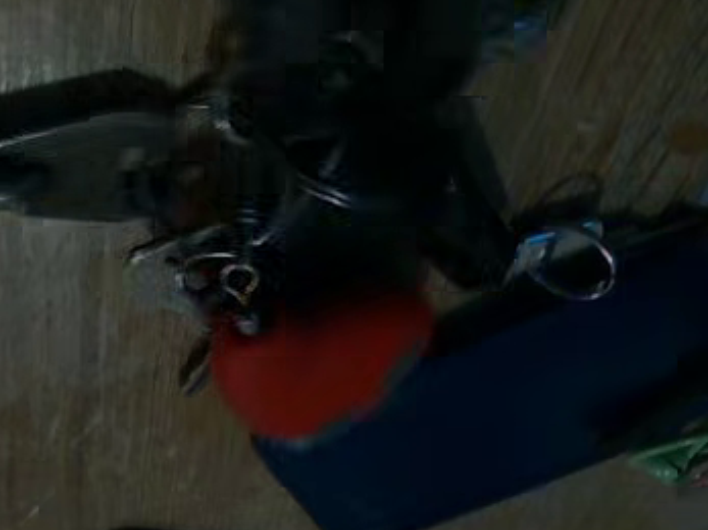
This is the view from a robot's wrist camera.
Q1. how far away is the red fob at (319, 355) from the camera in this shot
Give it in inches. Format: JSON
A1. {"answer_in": 5}

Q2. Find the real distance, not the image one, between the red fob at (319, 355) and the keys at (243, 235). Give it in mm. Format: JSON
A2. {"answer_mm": 25}

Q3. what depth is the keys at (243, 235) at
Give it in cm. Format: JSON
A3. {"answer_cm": 13}

